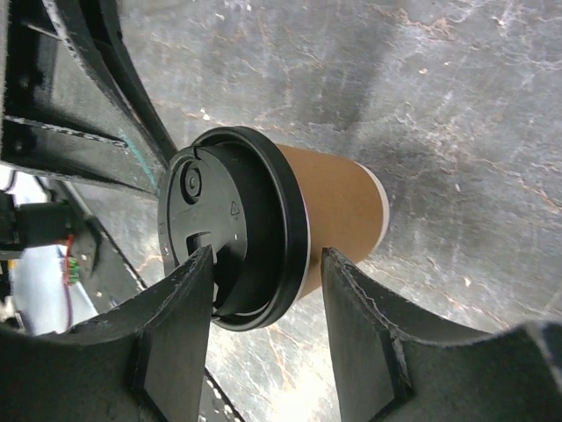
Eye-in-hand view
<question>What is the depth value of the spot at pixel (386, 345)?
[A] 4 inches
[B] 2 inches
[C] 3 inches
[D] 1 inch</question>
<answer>[C] 3 inches</answer>
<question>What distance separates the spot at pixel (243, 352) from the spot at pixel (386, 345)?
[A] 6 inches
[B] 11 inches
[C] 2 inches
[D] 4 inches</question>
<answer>[B] 11 inches</answer>
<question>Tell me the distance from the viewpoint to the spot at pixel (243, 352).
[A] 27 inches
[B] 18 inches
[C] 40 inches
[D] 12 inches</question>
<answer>[D] 12 inches</answer>
